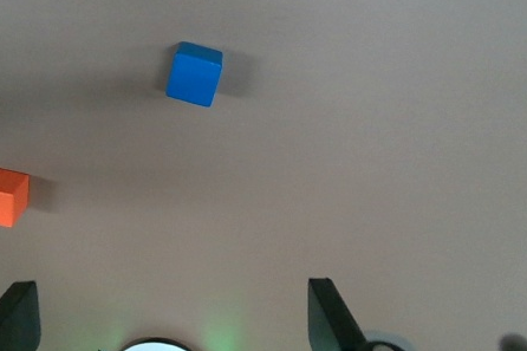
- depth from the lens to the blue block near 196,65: 46.9cm
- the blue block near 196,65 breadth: 4.9cm
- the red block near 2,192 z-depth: 54.8cm
